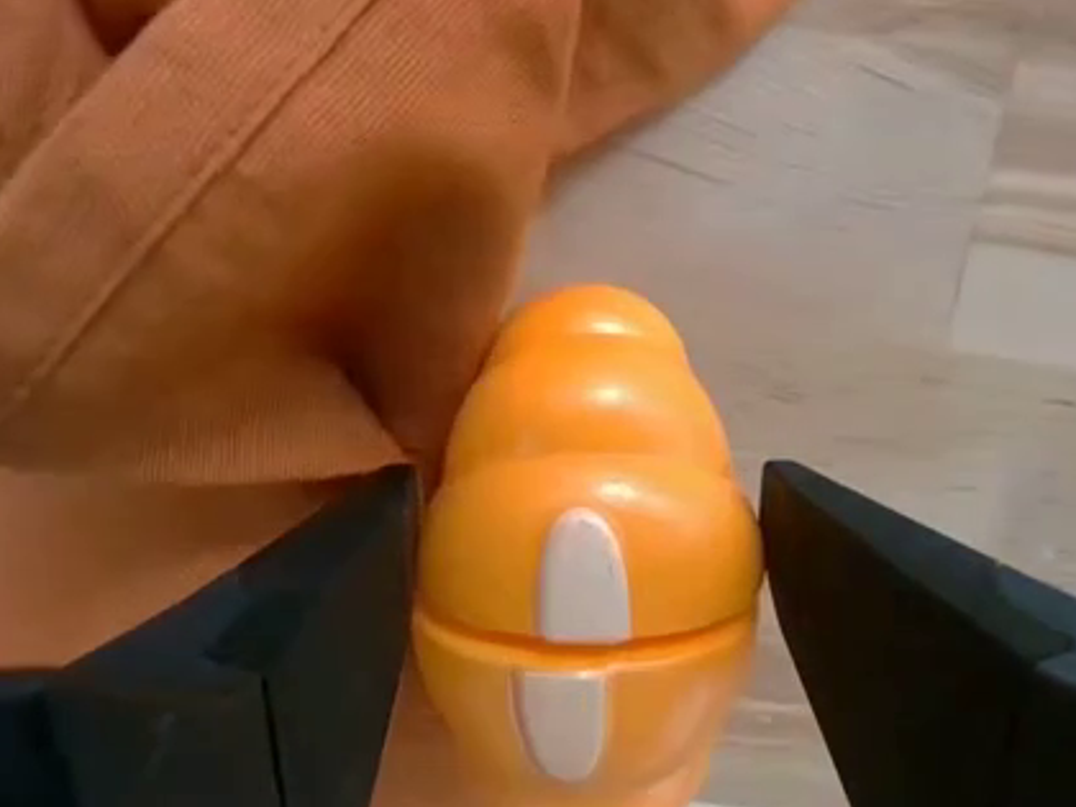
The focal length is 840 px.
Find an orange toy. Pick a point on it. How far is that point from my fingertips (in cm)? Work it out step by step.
Where the fingertips would meet: pixel (603, 495), depth ~ 10.9 cm
Orange toy: pixel (593, 544), depth ~ 8.6 cm
Forward = object depth - fingertip depth = 8.6 - 10.9 = -2.3 cm
Right of the fingertips ~ -0.3 cm
Down from the fingertips ~ 0.1 cm
Total distance = sqrt(forward**2 + right**2 + down**2) = sqrt((-2.3)**2 + (-0.3)**2 + 0.1**2) = 2.3 cm
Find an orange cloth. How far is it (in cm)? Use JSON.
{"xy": [262, 88], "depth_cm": 8.0}
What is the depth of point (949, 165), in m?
0.124
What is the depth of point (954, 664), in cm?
6.6
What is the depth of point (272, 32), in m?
0.081
